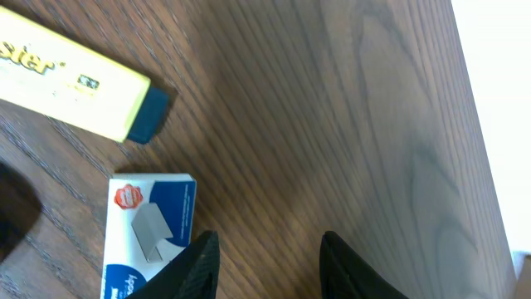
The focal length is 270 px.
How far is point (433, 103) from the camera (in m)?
0.22
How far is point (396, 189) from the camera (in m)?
0.20
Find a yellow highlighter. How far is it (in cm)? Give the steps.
Position in the image: (63, 81)
Opposite edges: (54, 117), (87, 48)
Size in pixels = sqrt((87 - 54)^2 + (117 - 48)^2) = 76 px
Physical size ≈ 2.5 cm
Depth = focal length * physical size / size in pixels = 270 * 2.5 / 76 = 8.9 cm
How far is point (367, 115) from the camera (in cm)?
17.7
